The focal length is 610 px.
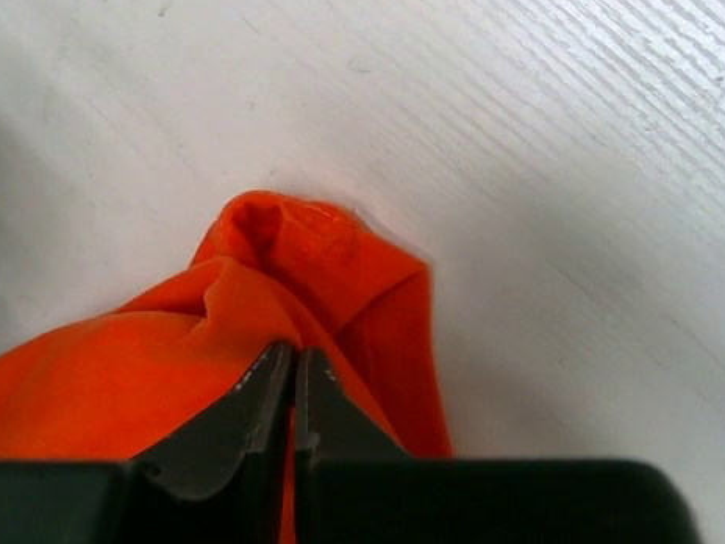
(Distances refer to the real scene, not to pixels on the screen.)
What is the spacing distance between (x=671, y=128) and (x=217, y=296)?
4.55 inches

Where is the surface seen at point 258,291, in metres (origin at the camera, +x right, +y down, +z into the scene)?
(-0.027, 0.005, 0.155)

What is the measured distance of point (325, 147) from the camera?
0.589 feet

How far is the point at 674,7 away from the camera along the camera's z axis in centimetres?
14.3

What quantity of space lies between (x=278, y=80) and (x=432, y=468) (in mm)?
163

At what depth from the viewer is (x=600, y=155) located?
0.155 metres

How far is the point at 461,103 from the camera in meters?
0.164

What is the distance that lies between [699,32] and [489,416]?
10.9 cm

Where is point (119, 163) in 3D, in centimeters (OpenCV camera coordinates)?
(-8.4, -3.7, 20.7)

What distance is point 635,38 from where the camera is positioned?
14.7 cm

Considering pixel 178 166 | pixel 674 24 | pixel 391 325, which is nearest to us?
pixel 674 24

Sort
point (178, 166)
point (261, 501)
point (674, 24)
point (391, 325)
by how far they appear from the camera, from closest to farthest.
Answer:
point (261, 501), point (674, 24), point (391, 325), point (178, 166)

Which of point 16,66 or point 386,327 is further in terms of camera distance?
point 16,66

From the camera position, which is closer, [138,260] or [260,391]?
[260,391]

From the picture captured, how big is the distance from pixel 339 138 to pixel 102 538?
156 mm

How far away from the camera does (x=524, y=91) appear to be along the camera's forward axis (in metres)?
0.158

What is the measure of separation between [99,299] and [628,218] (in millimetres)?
179

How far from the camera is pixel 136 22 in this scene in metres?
0.193

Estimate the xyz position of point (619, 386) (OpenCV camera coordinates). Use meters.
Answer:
(0.068, 0.030, 0.165)

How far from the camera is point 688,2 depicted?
0.467 ft

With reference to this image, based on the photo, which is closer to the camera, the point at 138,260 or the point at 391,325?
the point at 391,325

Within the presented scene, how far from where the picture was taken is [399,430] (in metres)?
0.175

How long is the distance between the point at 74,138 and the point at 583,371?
18.3 centimetres
